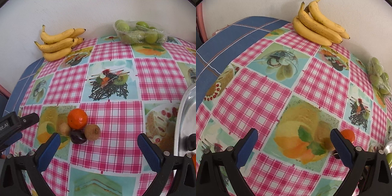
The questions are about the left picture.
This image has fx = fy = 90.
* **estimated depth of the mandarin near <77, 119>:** 14.4 centimetres
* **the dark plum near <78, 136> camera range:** 13.6 centimetres
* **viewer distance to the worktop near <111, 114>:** 16.0 centimetres
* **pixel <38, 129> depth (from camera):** 19.3 centimetres
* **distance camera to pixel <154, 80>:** 16.9 centimetres
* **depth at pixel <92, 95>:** 19.5 centimetres
